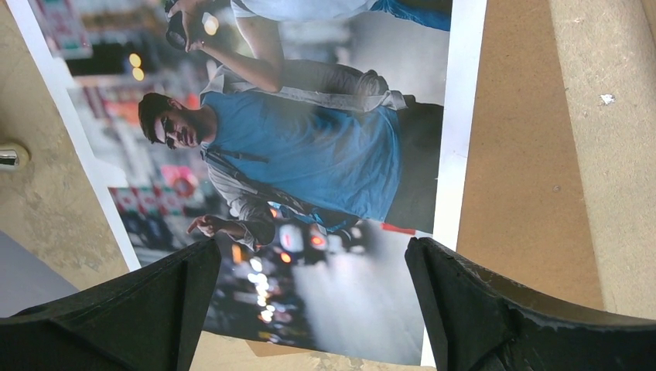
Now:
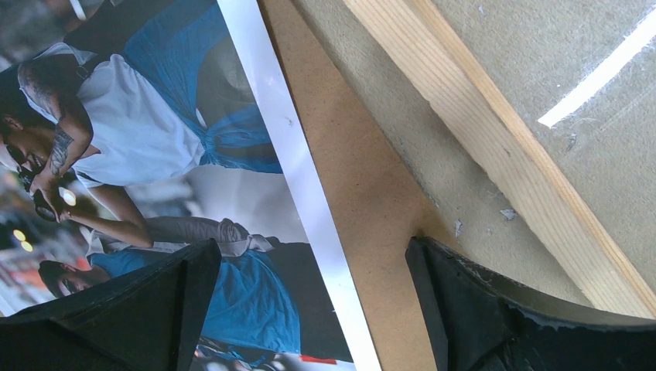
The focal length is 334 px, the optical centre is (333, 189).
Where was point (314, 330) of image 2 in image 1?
[407, 197]
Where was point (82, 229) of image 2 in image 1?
[209, 62]
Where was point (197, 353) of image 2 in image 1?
[276, 213]
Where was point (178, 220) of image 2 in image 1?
[320, 66]
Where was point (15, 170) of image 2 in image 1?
out of view
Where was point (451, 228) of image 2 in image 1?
[571, 110]
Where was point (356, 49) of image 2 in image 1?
out of view
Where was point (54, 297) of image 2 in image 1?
[145, 136]
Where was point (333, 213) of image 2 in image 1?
[475, 80]
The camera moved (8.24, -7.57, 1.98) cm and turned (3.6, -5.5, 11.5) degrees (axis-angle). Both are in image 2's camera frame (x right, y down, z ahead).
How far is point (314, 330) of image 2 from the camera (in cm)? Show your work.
Match in image 1: (407, 197)
Lens distortion: small
Without the rotation = (407, 197) rotated by (-3.6, 5.5, -11.5) degrees = (444, 200)
Shift in x = 444 - 314 = 130 px
Pixels from centre = 444 - 333 = 111 px
Depth = (focal length × move right - pixels from centre × move ahead) / shift = (334 × 8.24 - 111 × 1.98) / 130 = (2752.16 - 219.78) / 130 = 2532.38 / 130 = 19.5 cm
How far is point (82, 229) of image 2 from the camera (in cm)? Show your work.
Match in image 1: (209, 62)
Lens distortion: small
Without the rotation = (209, 62) rotated by (-3.6, 5.5, -11.5) degrees = (227, 112)
Shift in x = 227 - 82 = 145 px
Pixels from centre = 227 - 333 = -106 px
Depth = (focal length × move right - pixels from centre × move ahead) / shift = (334 × 8.24 - (-106) × 1.98) / 145 = (2752.16 - (-209.88)) / 145 = 2962.04 / 145 = 20.4 cm
